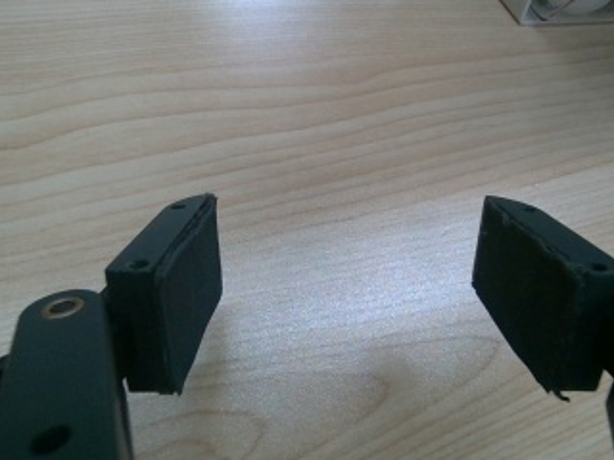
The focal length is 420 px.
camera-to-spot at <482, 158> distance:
17.1 cm
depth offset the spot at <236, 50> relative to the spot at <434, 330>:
5.9 cm
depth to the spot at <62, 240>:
13.2 cm
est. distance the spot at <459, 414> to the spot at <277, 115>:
12.6 cm
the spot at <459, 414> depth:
11.7 cm
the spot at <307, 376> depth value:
11.9 cm
